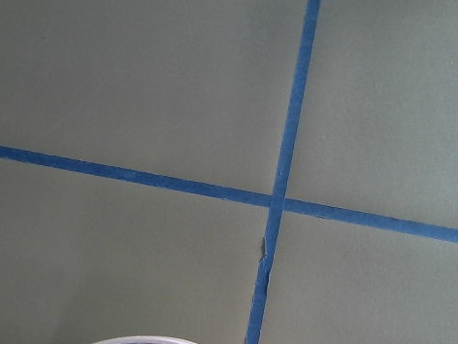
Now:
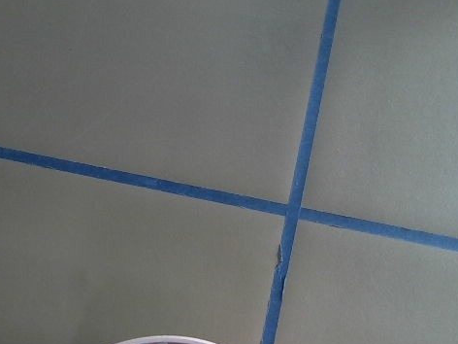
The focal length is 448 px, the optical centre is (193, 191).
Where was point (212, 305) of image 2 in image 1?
[194, 301]
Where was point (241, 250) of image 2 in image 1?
[223, 243]
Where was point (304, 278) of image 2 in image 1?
[289, 271]
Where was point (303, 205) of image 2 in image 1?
[287, 196]
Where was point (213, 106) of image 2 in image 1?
[193, 94]
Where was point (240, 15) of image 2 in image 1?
out of view
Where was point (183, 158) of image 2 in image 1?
[163, 149]
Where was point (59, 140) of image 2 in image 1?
[34, 132]
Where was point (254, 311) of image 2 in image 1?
[238, 306]
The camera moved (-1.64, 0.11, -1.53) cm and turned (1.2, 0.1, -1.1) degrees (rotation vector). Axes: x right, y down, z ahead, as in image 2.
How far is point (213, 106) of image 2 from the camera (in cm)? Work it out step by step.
Match in image 1: (193, 94)
Lens distortion: small
With the camera's turn undone = (193, 94) rotated by (-1.2, -0.1, 1.1) degrees = (194, 104)
Parallax in x = 194 - 213 = -19 px
Pixels from centre = 194 - 193 = 1 px
Depth = (focal length * move right - pixels from centre * move ahead) / parallax = (448 * (-1.64) - 1 * (-1.53)) / (-19) = (-734.72 - (-1.53)) / (-19) = -733.19 / (-19) = 38.6 cm
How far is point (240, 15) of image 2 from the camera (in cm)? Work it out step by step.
Match in image 1: out of view, so can't triangulate
Estimated depth ~ 39.3 cm
